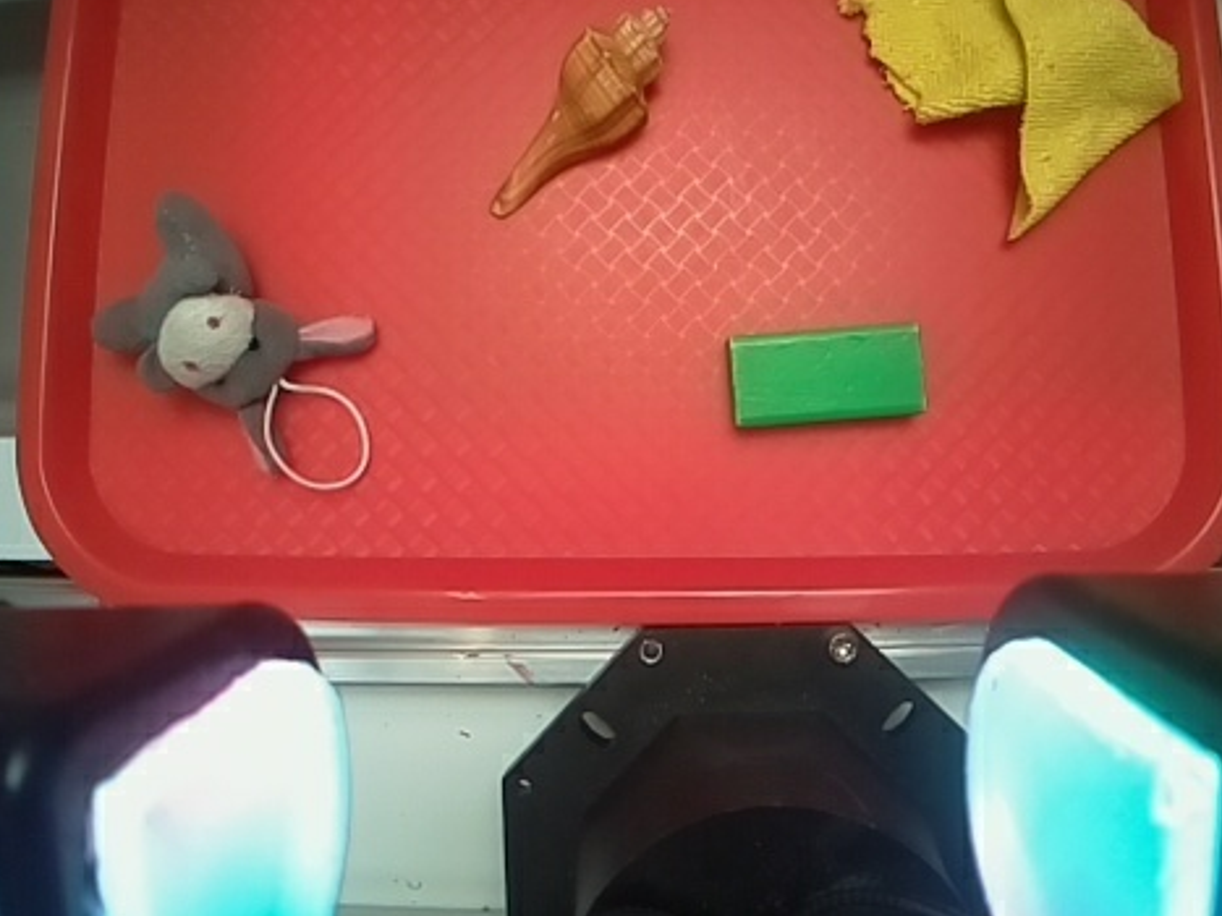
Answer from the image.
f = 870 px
### Counting pixel rows from the top of the image, which of the seashell located at column 584, row 108 or the grey plush mouse located at column 213, row 328 has the lower row index?
a: the seashell b: the grey plush mouse
a

### Pick the item nearer the photo's left edge: the green block located at column 825, row 378 or the seashell located at column 584, row 108?
a: the green block b: the seashell
b

### Does moving the green block located at column 825, row 378 to the image centre require increasing its x-coordinate?
a: yes b: no
b

### Would the yellow cloth located at column 1008, row 43 have to move leftward in the picture to reach its centre?
a: yes b: no
a

### Would the centre of the photo get closer to the yellow cloth located at column 1008, row 43 if the yellow cloth located at column 1008, row 43 were nudged slightly leftward?
a: no b: yes
b

